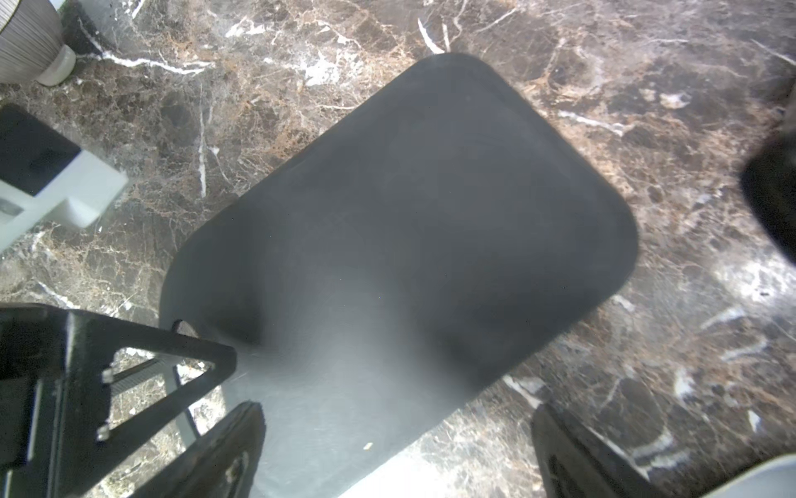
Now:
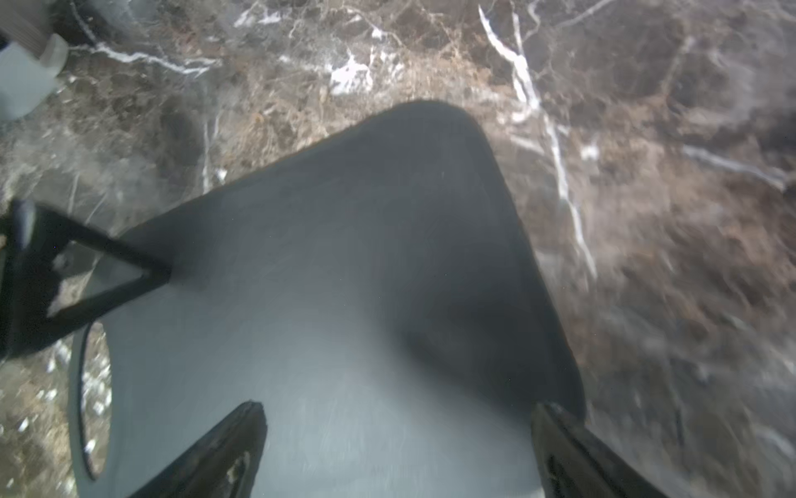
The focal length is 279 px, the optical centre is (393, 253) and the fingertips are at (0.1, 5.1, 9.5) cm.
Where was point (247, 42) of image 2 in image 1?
[236, 48]
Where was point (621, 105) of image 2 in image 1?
[518, 85]
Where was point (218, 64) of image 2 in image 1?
[212, 66]
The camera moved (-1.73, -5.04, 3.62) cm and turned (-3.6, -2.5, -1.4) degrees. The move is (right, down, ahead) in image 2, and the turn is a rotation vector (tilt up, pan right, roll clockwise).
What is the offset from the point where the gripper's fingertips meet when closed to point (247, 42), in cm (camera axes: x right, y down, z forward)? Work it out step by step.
In image 1: (236, 48)
Lens distortion: small, but non-square pixels can throw off triangulation
Estimated depth ~ 21.5 cm
Right of the camera ~ -11.3 cm
Down from the camera ~ -15.2 cm
From the fingertips = (right, down, depth) - fingertips = (-11.3, -15.2, 21.5) - (0.1, 5.1, 9.5) = (-11.4, -20.3, 12.0) cm
Between the fingers? no
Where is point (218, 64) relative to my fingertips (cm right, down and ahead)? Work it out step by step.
In image 1: (212, 66)
Lens distortion: small, but non-square pixels can throw off triangulation
Estimated depth ~ 21.9 cm
Right of the camera ~ -13.8 cm
Down from the camera ~ -13.9 cm
From the fingertips = (right, down, depth) - fingertips = (-13.8, -13.9, 21.9) - (0.1, 5.1, 9.5) = (-13.9, -19.0, 12.4) cm
Between the fingers? no
